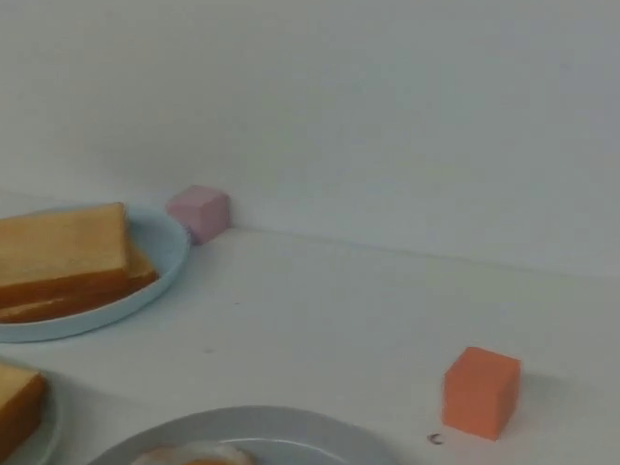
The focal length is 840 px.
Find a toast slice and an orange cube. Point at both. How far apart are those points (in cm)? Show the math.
Toast slice: pixel (43, 256), depth ≈ 61.8 cm
Orange cube: pixel (481, 391), depth ≈ 47.7 cm
Gap in the image plane ≈ 31.7 cm
Depth gap = 61.8 - 47.7 = 14.1 cm
Distance = sqrt(gap in the image plane^2 + depth gap^2) = sqrt(31.7^2 + 14.1^2) = 34.7 cm
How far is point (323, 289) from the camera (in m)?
0.644
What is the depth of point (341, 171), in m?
0.678
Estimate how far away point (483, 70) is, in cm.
60.0
